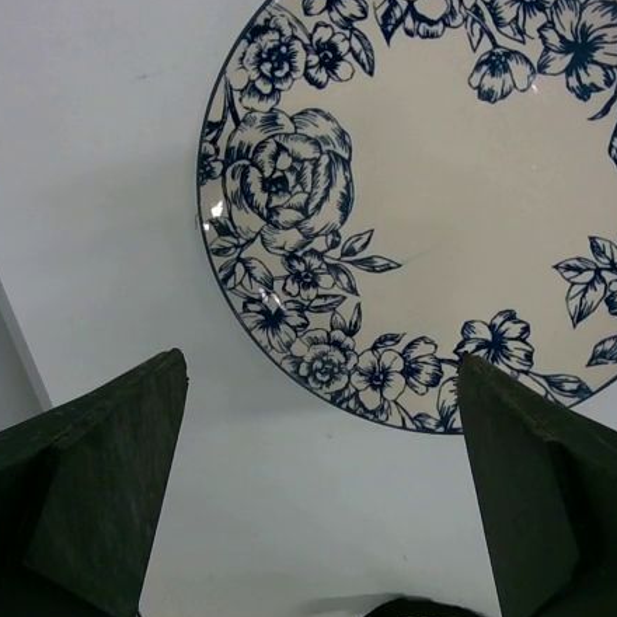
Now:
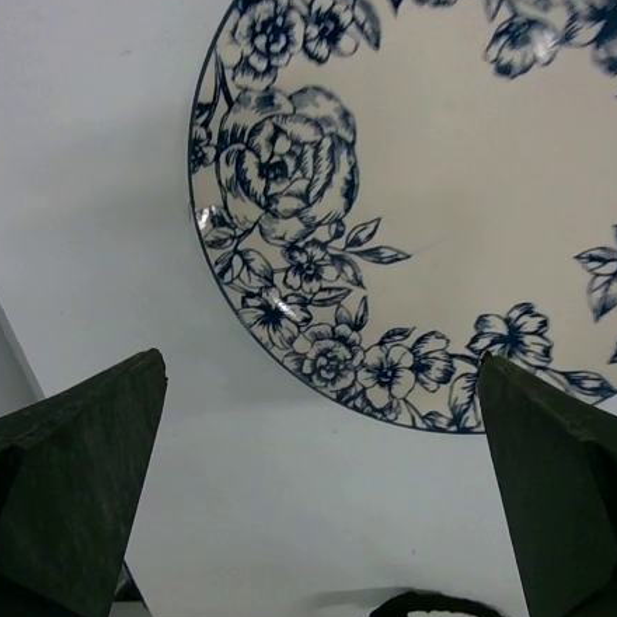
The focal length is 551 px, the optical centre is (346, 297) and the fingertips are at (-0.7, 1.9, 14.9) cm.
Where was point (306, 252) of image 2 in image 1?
[304, 261]
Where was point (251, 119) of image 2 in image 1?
[256, 137]
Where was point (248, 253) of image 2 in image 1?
[250, 261]
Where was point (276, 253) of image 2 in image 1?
[277, 261]
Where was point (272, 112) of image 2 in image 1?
[275, 131]
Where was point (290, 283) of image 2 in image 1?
[289, 290]
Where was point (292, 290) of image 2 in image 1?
[290, 297]
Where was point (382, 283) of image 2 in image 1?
[374, 291]
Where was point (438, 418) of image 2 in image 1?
[426, 419]
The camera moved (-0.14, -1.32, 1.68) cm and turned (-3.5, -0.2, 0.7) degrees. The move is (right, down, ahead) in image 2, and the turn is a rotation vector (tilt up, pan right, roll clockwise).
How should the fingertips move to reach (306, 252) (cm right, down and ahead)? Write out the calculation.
Match in image 1: (304, 261)
Lens distortion: small
With the camera's turn undone = (304, 261) rotated by (3.5, 0.2, -0.7) degrees = (305, 228)
Parallax in y = 228 - 252 = -24 px
Pixels from centre = 228 - 297 = -69 px
Depth = (focal length * move down - pixels from centre * move ahead) / parallax = (551 * (-1.32) - (-69) * 1.68) / (-24) = (-727.32 - (-115.92)) / (-24) = -611.4 / (-24) = 25.5 cm
Right of the camera = (x - centre x) * depth / focal length = (306 - 346) * 25.5 / 551 = -1.9 cm
Down from the camera = (y - centre y) * depth / focal length = (252 - 297) * 25.5 / 551 = -2.1 cm
From the fingertips = (right, down, depth) - fingertips = (-1.9, -2.1, 25.5) - (-0.7, 1.9, 14.9) = (-1.2, -4.0, 10.6) cm
Would the fingertips close on that exact spot? no
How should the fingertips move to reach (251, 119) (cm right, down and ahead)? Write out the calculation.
Match in image 1: (256, 137)
Lens distortion: small
With the camera's turn undone = (256, 137) rotated by (3.5, 0.2, -0.7) degrees = (254, 101)
Parallax in y = 101 - 119 = -18 px
Pixels from centre = 101 - 297 = -196 px
Depth = (focal length * move down - pixels from centre * move ahead) / parallax = (551 * (-1.32) - (-196) * 1.68) / (-18) = (-727.32 - (-329.28)) / (-18) = -398.04 / (-18) = 22.1 cm
Right of the camera = (x - centre x) * depth / focal length = (251 - 346) * 22.1 / 551 = -3.8 cm
Down from the camera = (y - centre y) * depth / focal length = (119 - 297) * 22.1 / 551 = -7.1 cm
From the fingertips = (right, down, depth) - fingertips = (-3.8, -7.1, 22.1) - (-0.7, 1.9, 14.9) = (-3.1, -9.0, 7.2) cm
Would the fingertips close on that exact spot? no
